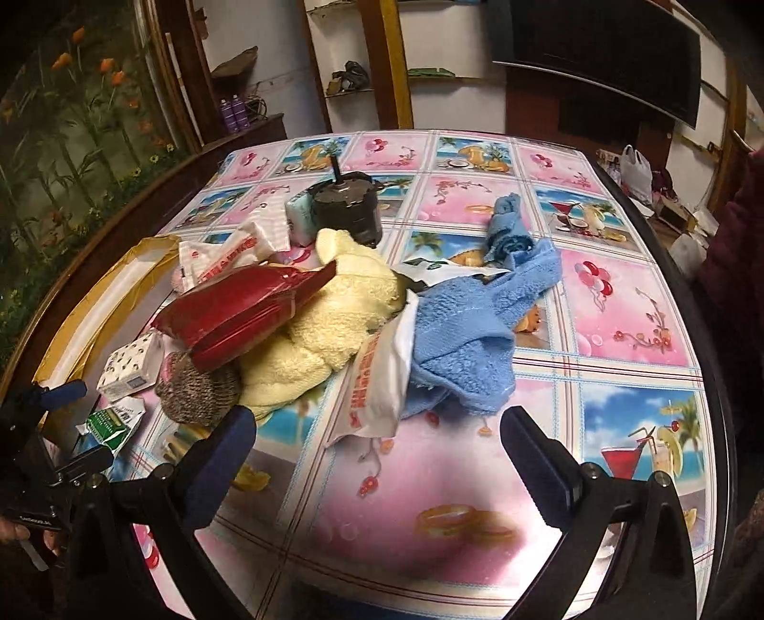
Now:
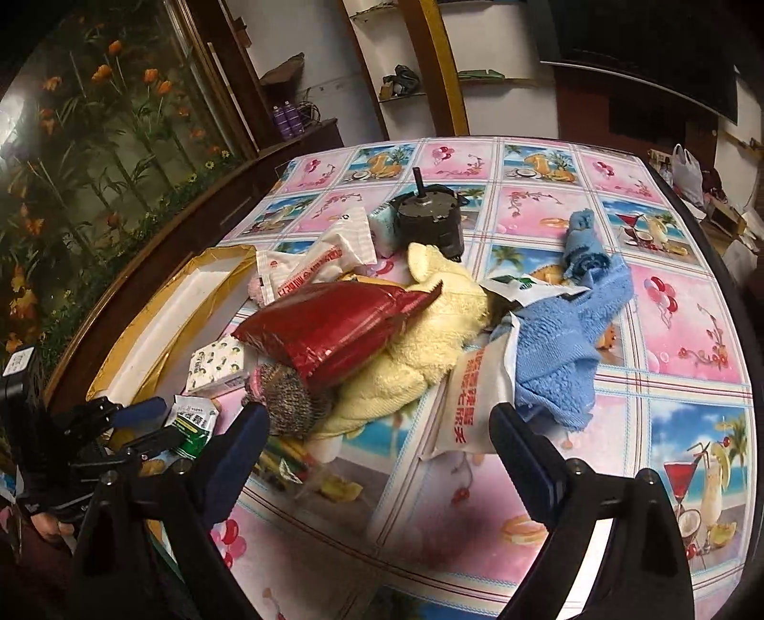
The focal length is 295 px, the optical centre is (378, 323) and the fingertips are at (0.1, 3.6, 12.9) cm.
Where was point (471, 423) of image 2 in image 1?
[364, 405]
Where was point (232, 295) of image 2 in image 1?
[156, 287]
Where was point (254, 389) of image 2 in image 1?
[164, 376]
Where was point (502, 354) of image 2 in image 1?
[394, 332]
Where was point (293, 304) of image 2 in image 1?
[199, 290]
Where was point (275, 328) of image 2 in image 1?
[180, 314]
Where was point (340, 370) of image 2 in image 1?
[226, 351]
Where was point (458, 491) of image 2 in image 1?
[366, 481]
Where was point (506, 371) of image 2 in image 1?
[397, 349]
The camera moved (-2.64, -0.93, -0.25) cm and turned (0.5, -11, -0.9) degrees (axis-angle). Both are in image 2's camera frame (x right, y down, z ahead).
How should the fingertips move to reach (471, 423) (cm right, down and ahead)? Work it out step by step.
Match in image 1: (364, 405)
Lens distortion: too large to triangulate
Depth by eye: about 13.0 cm
Right of the camera: about 4.4 cm
Down from the camera: about 4.8 cm
Offset = (right, down, depth) - fingertips = (4.4, 4.8, 13.0) - (0.1, 3.6, 12.9) = (4.3, 1.2, 0.1) cm
Would the fingertips close on that exact spot? maybe
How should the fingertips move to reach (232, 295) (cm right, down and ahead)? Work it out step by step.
Match in image 1: (156, 287)
Lens distortion: too large to triangulate
Depth by eye: about 30.9 cm
Right of the camera: about -16.9 cm
Down from the camera: about -3.1 cm
Offset = (right, down, depth) - fingertips = (-16.9, -3.1, 30.9) - (0.1, 3.6, 12.9) = (-17.0, -6.7, 18.0) cm
Would the fingertips close on that exact spot? no
